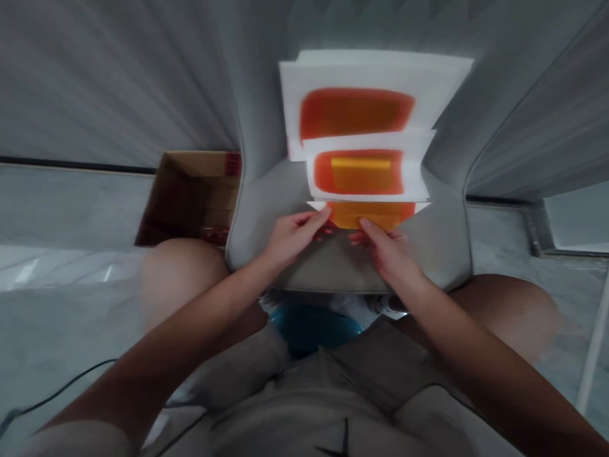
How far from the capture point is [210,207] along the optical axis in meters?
0.892

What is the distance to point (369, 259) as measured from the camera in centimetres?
33.8

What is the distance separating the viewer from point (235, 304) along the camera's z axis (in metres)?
0.265

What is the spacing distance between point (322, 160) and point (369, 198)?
0.138 meters

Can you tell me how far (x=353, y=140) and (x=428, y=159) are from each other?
0.157 metres

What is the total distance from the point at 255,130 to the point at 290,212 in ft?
0.631

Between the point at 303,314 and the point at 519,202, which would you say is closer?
the point at 303,314

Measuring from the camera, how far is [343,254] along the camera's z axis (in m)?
0.349

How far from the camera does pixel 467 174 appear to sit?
1.212 feet

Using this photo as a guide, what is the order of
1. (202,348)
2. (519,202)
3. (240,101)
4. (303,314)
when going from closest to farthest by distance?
(202,348), (240,101), (303,314), (519,202)

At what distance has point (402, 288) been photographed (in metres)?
0.263

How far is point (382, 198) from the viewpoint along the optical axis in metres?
0.380

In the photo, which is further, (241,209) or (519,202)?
(519,202)

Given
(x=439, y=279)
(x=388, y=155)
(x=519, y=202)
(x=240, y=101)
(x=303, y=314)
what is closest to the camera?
(x=240, y=101)

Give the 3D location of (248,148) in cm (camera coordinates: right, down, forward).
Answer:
(-10.0, -19.1, 36.2)

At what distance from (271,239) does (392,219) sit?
0.187 m

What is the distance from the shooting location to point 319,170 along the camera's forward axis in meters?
0.396

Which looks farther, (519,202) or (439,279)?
(519,202)

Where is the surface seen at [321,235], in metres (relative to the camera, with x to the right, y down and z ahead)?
(0.031, 0.016, 0.357)

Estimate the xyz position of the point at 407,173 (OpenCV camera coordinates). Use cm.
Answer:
(21.1, -15.0, 39.4)

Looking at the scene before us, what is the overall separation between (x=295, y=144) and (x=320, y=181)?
0.342ft

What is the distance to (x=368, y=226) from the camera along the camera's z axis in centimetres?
28.1

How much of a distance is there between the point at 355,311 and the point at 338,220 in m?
0.639
